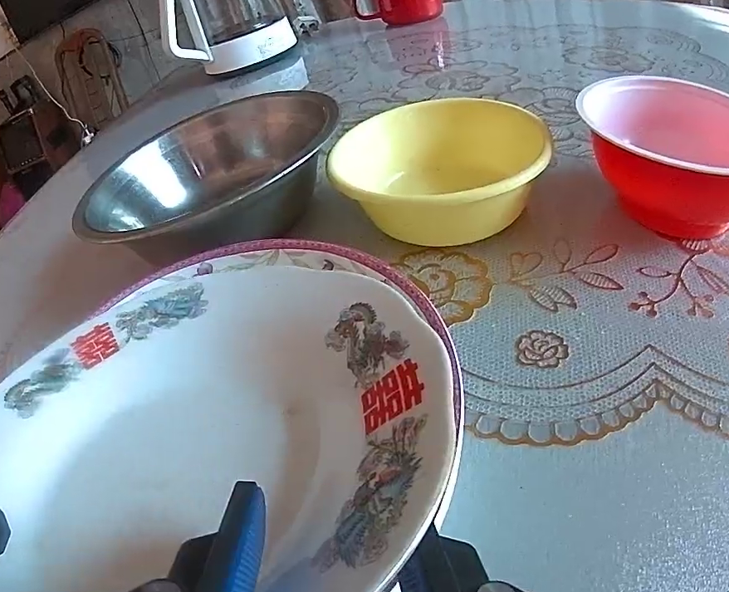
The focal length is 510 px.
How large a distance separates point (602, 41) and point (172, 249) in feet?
1.603

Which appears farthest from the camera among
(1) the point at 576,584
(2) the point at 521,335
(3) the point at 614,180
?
(3) the point at 614,180

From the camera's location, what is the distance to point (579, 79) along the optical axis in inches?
15.31

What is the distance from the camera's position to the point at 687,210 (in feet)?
0.657

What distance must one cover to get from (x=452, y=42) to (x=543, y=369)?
0.462 metres

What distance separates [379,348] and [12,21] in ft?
8.869

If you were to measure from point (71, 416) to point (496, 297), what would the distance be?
0.612 feet

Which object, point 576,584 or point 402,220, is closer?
point 576,584

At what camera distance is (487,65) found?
17.56 inches

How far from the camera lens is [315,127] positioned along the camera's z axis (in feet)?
0.944

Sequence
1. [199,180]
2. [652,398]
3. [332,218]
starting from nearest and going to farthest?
1. [652,398]
2. [332,218]
3. [199,180]

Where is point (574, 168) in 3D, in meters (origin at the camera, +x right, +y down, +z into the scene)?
(0.126, -0.079, 0.284)

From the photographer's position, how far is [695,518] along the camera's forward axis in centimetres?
12.7

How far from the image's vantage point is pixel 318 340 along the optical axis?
17.7 centimetres

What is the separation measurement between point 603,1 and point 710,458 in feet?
2.405

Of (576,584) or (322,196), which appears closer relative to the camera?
(576,584)

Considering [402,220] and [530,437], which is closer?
[530,437]

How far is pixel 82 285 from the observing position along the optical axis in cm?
31.8

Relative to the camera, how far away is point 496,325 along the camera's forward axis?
0.207 m

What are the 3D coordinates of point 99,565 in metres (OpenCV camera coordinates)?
(-0.087, 0.087, 0.135)

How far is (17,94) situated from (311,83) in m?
2.476

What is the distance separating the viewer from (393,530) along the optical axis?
0.322 ft

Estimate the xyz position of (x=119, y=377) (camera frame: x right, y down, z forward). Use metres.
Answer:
(-0.101, 0.032, 0.192)
